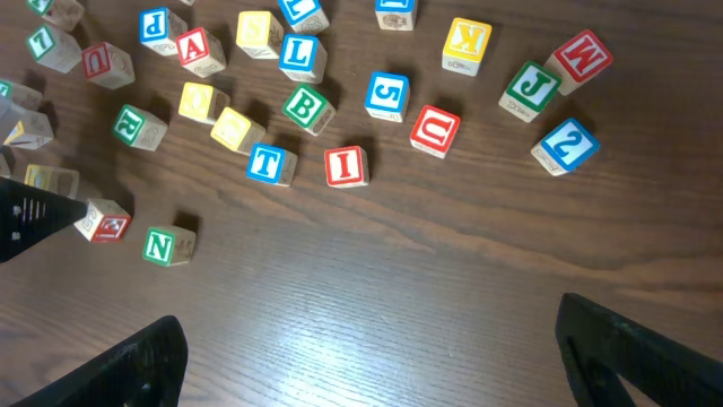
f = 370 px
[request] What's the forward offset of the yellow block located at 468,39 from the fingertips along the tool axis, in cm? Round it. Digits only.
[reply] 23
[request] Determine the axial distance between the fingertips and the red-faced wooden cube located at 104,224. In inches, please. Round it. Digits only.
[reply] 9
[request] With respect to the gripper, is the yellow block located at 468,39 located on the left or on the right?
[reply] right
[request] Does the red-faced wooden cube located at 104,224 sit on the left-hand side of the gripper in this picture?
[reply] Yes.
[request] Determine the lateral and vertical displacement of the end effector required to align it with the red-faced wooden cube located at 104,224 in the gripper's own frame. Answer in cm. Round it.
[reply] left: 24 and down: 9
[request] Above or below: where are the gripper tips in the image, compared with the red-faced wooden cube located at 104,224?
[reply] Below.
